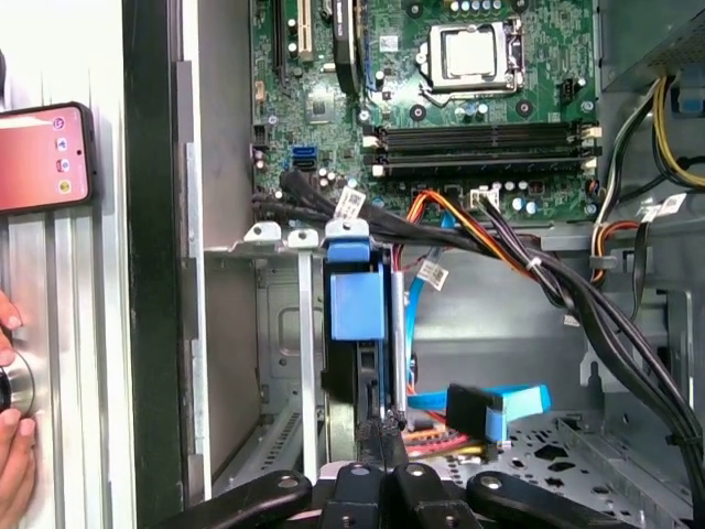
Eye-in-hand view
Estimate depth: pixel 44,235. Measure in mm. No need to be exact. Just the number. 347
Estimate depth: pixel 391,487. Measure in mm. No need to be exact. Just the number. 119
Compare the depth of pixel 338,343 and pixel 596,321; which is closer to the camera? pixel 338,343
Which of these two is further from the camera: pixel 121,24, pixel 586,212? pixel 586,212
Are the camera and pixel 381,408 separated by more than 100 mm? Yes
